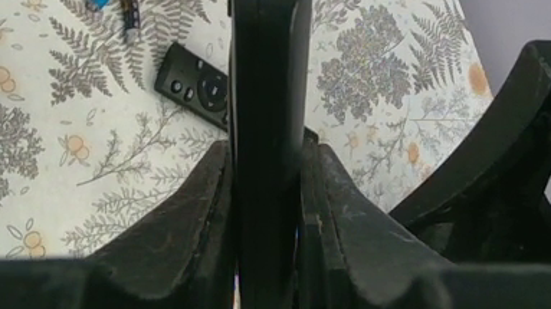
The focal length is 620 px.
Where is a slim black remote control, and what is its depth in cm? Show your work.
Pixel: (190, 79)
Opposite edges: (187, 107), (211, 66)
Apparent span = sqrt((211 - 187)^2 + (107 - 66)^2) = 48 px
Physical span: about 3.5 cm
Distance = focal length * physical span / apparent span = 620 * 3.5 / 48 = 45.2 cm
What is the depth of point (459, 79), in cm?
72.3
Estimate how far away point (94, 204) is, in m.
0.38
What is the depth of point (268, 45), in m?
0.10
